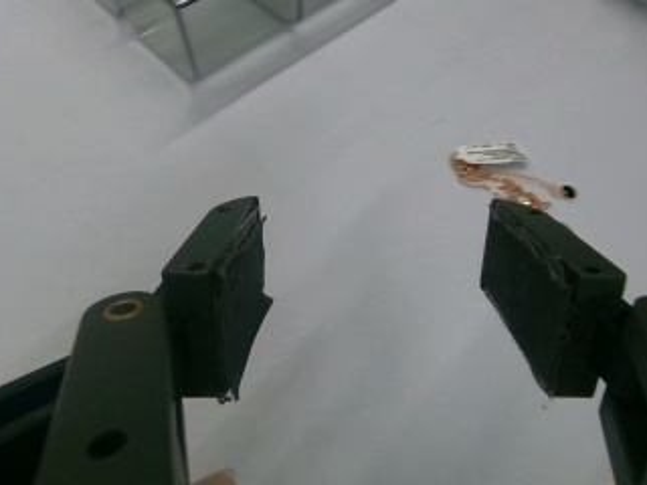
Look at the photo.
- point 625,229 camera range: 7.2 inches
- measured depth of point 227,160: 7.5 inches
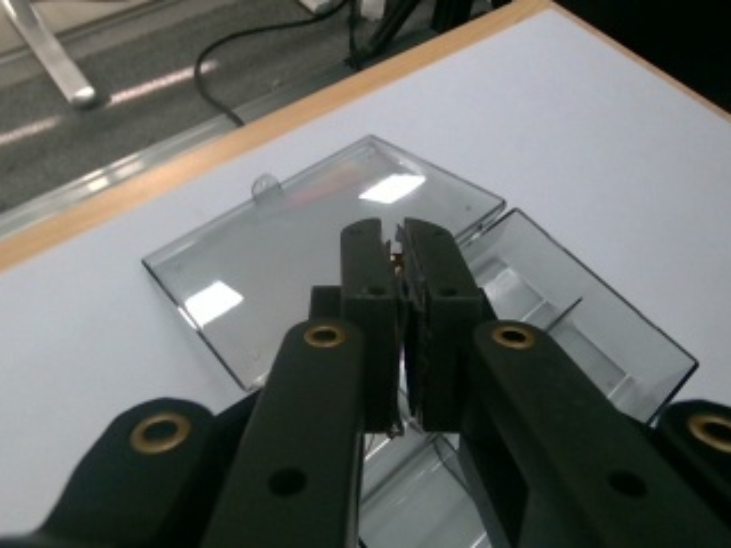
- the box located at 569,313 camera range: 11.7 inches
- measured depth of point 688,409: 2.5 inches
